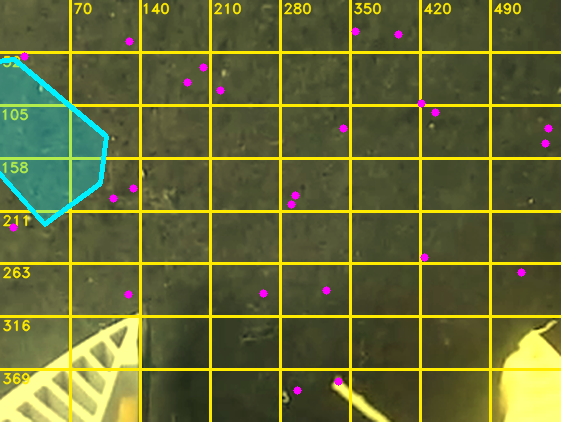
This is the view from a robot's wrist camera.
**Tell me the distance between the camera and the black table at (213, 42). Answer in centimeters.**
13.6 cm

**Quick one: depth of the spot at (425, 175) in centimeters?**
13.3 cm

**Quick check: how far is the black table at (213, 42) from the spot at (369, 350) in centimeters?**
6.1 cm

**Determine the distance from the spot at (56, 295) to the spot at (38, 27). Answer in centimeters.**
5.0 cm

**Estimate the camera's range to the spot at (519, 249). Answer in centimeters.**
13.1 cm

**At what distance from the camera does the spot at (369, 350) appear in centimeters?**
13.1 cm

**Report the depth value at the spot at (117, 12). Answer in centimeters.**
13.6 cm

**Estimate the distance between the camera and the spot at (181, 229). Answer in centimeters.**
13.3 cm

